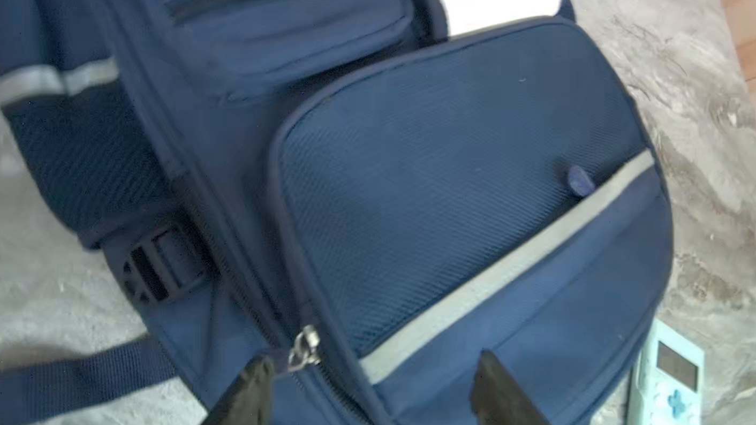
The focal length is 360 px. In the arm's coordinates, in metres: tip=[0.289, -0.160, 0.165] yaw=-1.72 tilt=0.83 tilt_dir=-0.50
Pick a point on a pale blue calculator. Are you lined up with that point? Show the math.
Pale blue calculator: pixel (668, 403)
Where the gripper would land if it went straight down: (330, 350)
Error right in the picture ≈ 0.338 m
Error up in the picture ≈ -0.075 m
Picture right, in the arm's axes = (cos(yaw), sin(yaw)) = (cos(-1.72), sin(-1.72)) = (-0.149, -0.989)
Picture up, in the arm's axes = (-sin(yaw), cos(yaw)) = (0.989, -0.149)
Move = error right × picture right + error up × picture up = 0.338 × (-0.149, -0.989) + (-0.075) × (0.989, -0.149) = (-0.125, -0.323) m
New position = tip + move = (0.289, -0.160) + (-0.125, -0.323) = (0.164, -0.483) m
Length of the move = √((-0.125)² + (-0.323)²) = 0.346 m
Lined up (within 0.02 m)? 0.346 ≥ 0.02, so no
